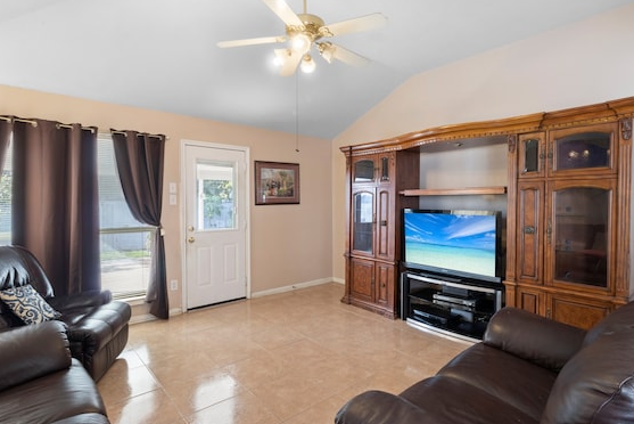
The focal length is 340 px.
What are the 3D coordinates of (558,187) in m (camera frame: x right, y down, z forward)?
(1.94, -0.20, 2.70)

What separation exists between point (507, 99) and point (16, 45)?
14.6 ft

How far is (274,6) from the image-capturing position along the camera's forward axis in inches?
69.8

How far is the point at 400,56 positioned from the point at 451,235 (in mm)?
2008

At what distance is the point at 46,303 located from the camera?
99.4 inches

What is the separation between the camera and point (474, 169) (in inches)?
148

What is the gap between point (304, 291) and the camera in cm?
510

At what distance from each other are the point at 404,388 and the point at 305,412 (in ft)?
2.47

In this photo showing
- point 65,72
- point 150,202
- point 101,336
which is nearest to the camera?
point 101,336

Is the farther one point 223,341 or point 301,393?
point 223,341

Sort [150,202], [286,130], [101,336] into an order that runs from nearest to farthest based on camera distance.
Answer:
[101,336] < [150,202] < [286,130]

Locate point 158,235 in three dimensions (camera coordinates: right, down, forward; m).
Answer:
(-1.79, 0.26, 3.84)

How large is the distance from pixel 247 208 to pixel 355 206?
148 centimetres

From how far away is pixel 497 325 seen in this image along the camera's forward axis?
2.06m

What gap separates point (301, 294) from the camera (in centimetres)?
491

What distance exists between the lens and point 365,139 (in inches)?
197

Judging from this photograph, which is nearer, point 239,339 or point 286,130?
point 239,339

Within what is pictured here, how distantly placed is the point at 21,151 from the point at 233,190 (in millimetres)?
2165

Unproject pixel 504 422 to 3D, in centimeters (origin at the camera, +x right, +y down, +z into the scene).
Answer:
(78, 87, 140)

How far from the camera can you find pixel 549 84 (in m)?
3.22

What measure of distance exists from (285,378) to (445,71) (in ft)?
12.1

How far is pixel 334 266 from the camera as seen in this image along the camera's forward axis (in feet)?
18.6

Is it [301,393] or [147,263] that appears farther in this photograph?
[147,263]
